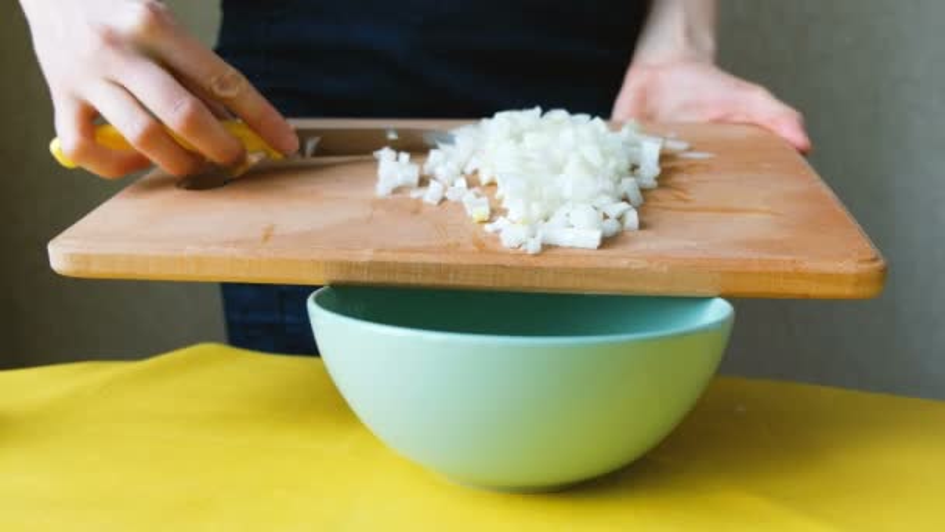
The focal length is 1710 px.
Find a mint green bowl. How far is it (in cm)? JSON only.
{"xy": [518, 377], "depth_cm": 76.4}
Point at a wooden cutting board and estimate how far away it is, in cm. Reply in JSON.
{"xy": [440, 245], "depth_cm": 83.3}
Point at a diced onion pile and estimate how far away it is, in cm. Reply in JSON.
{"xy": [537, 176], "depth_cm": 91.8}
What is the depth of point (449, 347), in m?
0.76
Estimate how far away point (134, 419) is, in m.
0.93
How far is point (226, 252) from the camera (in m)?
0.83
